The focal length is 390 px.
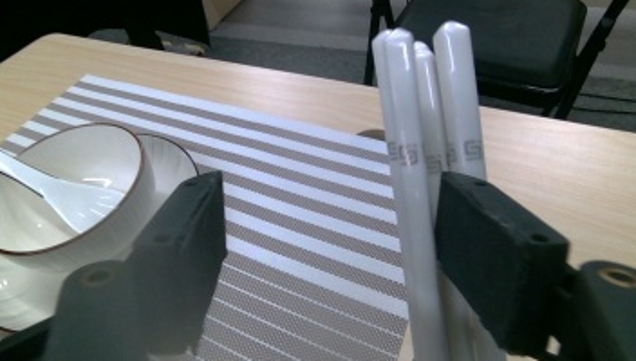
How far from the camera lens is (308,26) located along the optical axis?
70.69 inches

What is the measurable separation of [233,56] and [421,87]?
1719 millimetres

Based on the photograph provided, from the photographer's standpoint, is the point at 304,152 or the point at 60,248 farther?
the point at 304,152

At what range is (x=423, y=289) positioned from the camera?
0.09 m

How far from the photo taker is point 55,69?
0.50 meters

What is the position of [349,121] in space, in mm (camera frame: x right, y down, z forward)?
(30, -57, 383)

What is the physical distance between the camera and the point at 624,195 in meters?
0.30

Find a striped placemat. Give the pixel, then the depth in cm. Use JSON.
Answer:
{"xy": [293, 203], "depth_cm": 32.4}

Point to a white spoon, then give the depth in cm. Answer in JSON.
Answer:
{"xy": [22, 170], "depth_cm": 27.2}

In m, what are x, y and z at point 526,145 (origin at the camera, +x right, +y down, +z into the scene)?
(0.178, -0.030, 0.345)

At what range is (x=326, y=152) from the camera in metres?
0.36

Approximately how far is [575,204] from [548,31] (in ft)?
2.32

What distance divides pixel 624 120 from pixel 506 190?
1.26 m

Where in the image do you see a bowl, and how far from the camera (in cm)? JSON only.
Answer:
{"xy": [15, 219], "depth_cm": 26.8}

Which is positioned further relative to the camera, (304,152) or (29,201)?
(304,152)

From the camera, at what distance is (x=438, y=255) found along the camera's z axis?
9.2 cm

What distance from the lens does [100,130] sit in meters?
0.29

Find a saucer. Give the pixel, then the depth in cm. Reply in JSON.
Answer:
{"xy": [2, 298], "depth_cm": 26.5}

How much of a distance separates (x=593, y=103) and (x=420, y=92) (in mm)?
1511

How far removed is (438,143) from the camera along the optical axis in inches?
4.24

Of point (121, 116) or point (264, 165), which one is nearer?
point (264, 165)
